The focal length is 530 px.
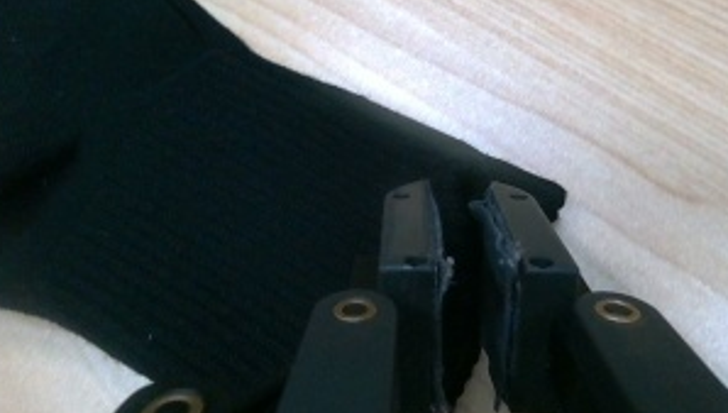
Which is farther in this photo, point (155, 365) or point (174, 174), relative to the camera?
point (174, 174)

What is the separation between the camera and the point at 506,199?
9.1cm

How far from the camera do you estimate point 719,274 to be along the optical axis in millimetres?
109

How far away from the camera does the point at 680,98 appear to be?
0.126 metres

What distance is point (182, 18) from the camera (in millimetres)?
159

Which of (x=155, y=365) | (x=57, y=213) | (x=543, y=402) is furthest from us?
(x=57, y=213)

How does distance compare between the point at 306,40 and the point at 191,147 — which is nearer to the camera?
the point at 191,147

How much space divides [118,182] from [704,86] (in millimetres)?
141

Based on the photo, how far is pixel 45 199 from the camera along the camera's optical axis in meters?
0.123

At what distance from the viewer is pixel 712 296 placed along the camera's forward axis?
0.107 metres

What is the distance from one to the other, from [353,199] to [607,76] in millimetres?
76

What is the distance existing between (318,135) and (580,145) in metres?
0.063

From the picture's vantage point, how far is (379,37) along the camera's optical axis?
0.149 metres

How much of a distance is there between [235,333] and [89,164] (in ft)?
0.195

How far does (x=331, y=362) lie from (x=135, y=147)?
88 mm

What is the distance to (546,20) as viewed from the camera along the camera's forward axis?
142mm

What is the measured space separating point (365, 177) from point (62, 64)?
0.336 ft

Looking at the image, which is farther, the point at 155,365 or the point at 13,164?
the point at 13,164

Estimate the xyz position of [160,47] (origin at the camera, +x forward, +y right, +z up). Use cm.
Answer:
(15.1, -5.6, 4.4)

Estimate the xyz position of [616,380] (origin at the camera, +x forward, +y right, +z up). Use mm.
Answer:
(56, 28, -19)

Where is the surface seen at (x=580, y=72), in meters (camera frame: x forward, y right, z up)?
(0.134, 0.056, 0.035)

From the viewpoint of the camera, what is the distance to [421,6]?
15.1 centimetres

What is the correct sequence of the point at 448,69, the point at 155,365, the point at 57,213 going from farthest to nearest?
1. the point at 448,69
2. the point at 57,213
3. the point at 155,365
